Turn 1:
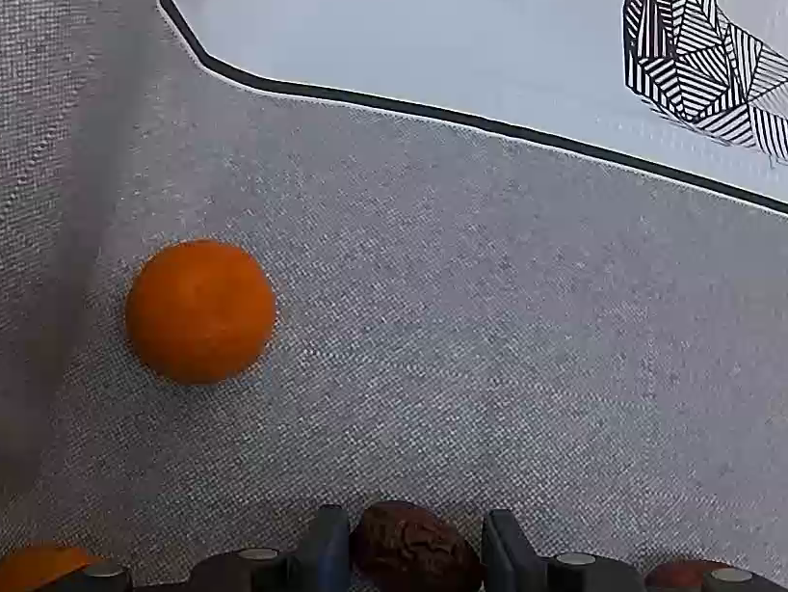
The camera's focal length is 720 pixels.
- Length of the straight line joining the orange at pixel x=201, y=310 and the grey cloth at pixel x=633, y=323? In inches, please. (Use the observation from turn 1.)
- 5.0 in
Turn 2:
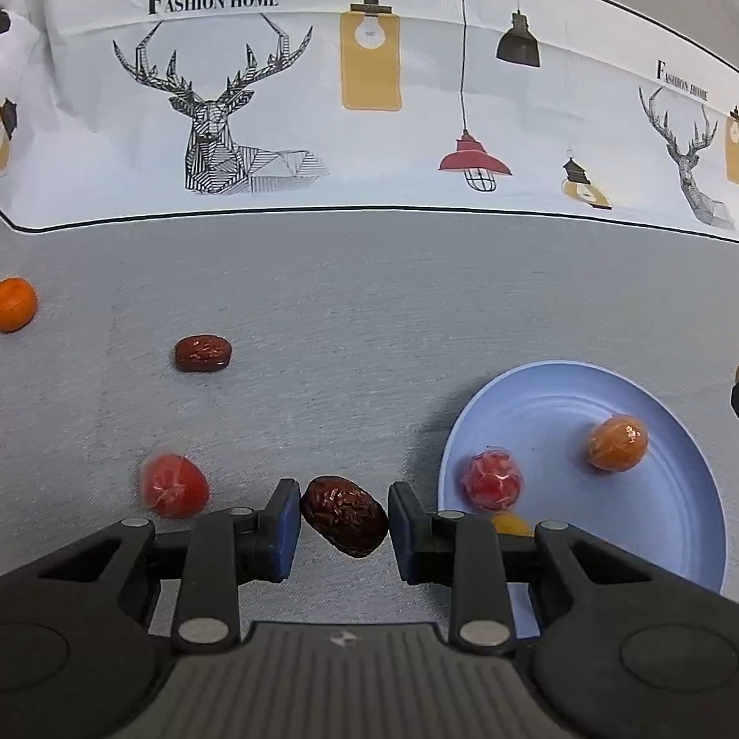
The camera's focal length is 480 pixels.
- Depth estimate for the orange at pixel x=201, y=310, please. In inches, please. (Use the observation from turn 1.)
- 6.7 in
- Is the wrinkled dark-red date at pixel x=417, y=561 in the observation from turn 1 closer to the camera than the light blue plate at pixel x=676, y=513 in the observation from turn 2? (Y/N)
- Y
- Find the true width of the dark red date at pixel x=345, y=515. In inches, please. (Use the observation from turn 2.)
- 0.8 in
